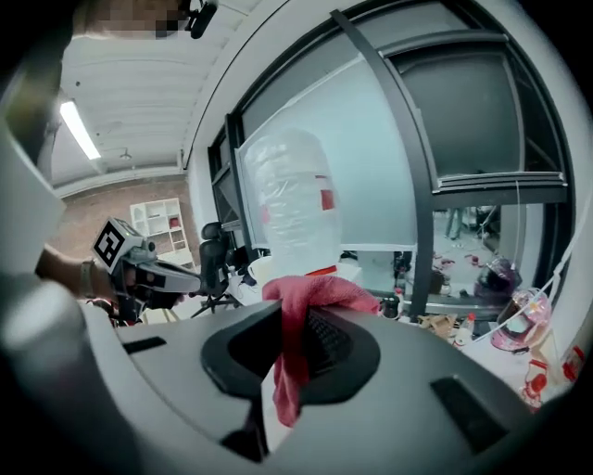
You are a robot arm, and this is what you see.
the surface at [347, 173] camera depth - 79.0 centimetres.
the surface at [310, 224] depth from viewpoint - 38.2 centimetres.
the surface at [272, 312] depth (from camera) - 8.1 centimetres.
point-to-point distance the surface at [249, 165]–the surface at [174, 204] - 318.3 centimetres.
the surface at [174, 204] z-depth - 241.7 centimetres.
